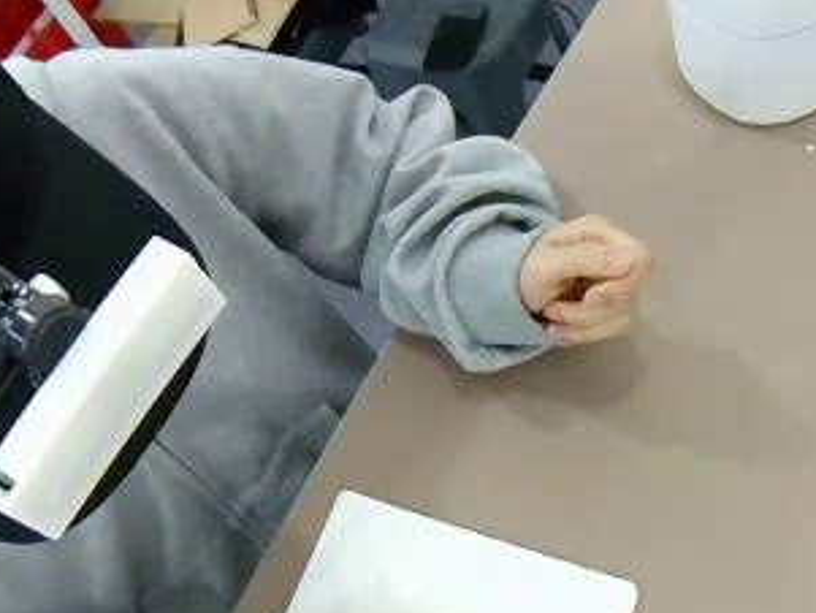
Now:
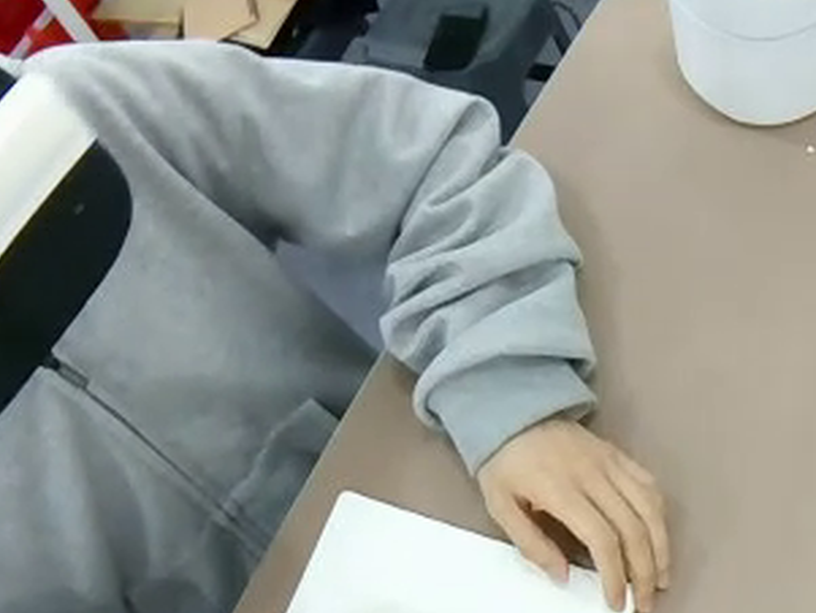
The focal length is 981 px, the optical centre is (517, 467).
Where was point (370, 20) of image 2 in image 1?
[369, 20]
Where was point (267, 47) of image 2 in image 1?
[267, 47]
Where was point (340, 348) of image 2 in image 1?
[339, 348]
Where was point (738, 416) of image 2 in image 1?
[738, 415]
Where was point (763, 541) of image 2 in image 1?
[762, 540]
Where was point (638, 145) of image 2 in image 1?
[637, 144]
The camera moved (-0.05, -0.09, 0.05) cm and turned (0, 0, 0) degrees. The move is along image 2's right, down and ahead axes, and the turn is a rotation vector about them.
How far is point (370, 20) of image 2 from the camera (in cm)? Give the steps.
Match in image 1: (369, 20)
Lens distortion: too large to triangulate
Depth ≈ 159.7 cm
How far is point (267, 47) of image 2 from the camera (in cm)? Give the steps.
Match in image 1: (267, 47)
Lens distortion: too large to triangulate
Depth ≈ 148.7 cm
